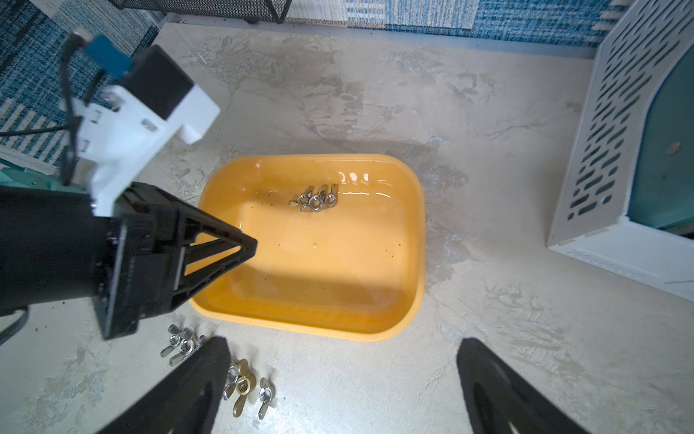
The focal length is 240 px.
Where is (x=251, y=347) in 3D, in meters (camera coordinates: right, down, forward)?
(-0.108, 0.147, 0.290)

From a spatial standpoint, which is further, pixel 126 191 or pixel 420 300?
pixel 420 300

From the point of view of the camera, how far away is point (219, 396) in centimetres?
8.9

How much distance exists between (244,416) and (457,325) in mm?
250

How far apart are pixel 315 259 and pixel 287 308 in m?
0.062

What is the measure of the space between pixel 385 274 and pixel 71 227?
251mm

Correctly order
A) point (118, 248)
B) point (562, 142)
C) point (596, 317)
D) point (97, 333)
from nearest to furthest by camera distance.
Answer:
point (118, 248), point (596, 317), point (562, 142), point (97, 333)

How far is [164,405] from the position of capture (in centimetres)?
6.4

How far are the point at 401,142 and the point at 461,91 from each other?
106mm

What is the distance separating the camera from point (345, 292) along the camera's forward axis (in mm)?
283

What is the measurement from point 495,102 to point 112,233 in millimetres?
400

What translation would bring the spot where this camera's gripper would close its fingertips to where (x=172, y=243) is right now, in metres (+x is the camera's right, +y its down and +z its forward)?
(-0.106, -0.034, 0.056)

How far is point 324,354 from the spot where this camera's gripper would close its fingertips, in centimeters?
20.1

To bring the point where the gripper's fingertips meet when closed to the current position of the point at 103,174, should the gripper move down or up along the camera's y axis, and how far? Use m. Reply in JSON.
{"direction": "up", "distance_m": 0.071}

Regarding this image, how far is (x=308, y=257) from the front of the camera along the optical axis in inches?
12.00

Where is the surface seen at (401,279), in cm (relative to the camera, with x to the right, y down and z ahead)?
(6.6, 6.7, 27.4)

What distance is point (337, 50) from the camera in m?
0.398

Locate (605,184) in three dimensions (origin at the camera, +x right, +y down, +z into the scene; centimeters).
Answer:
(22.0, -2.4, 20.3)

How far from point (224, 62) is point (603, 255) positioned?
582 millimetres

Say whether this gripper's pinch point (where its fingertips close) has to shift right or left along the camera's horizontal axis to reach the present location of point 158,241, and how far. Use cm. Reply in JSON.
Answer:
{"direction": "left", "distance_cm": 11.1}

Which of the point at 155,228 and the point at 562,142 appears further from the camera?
the point at 562,142

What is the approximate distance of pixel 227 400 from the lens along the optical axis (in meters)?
0.278

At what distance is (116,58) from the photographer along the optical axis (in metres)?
0.129

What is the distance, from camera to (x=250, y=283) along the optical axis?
0.310 metres

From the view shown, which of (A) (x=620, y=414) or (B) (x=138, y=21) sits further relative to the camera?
(B) (x=138, y=21)

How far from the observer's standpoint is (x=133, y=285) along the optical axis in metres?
0.135

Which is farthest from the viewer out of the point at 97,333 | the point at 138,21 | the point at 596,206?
the point at 138,21
